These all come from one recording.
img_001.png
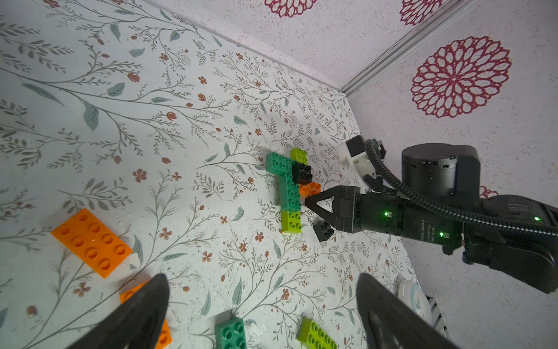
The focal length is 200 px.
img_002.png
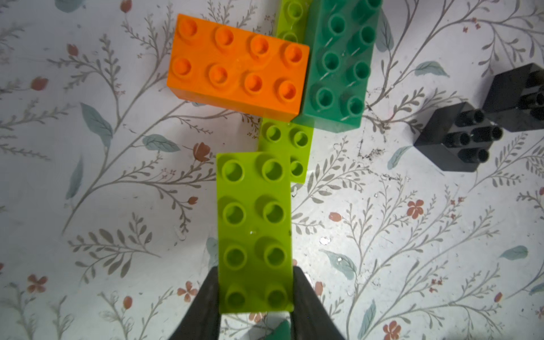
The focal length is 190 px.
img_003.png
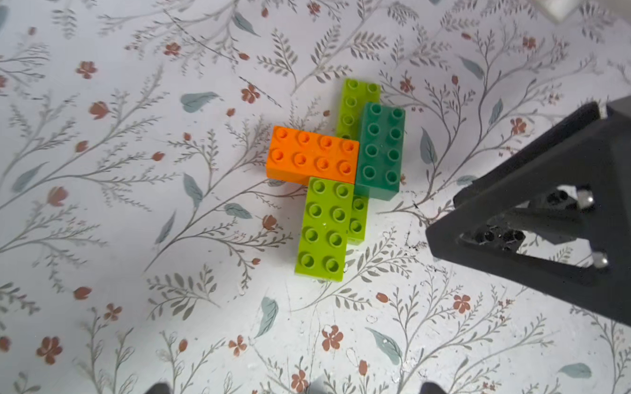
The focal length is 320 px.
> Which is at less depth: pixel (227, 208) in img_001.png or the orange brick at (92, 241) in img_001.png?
orange brick at (92, 241) in img_001.png
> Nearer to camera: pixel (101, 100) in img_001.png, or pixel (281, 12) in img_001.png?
pixel (101, 100) in img_001.png
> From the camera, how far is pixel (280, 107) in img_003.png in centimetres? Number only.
28.1
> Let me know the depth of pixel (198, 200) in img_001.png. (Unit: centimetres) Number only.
29.2
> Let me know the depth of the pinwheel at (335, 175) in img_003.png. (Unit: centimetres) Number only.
23.1
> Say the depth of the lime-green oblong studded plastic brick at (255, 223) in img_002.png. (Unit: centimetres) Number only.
7.5
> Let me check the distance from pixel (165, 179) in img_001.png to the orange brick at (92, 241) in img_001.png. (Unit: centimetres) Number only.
10.1
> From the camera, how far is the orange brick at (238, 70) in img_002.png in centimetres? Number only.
9.2
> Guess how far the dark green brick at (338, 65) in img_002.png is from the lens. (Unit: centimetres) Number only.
8.9
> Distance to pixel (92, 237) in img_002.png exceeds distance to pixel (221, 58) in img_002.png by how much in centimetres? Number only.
2.8
